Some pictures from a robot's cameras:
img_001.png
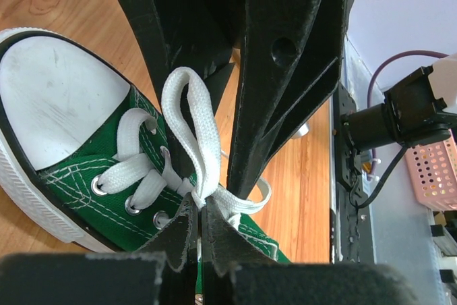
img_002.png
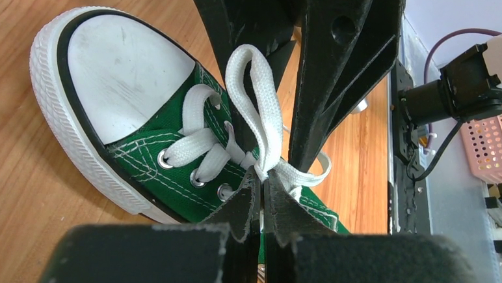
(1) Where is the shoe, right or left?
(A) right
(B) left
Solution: (B) left
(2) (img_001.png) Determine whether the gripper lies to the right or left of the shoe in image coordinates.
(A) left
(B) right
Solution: (B) right
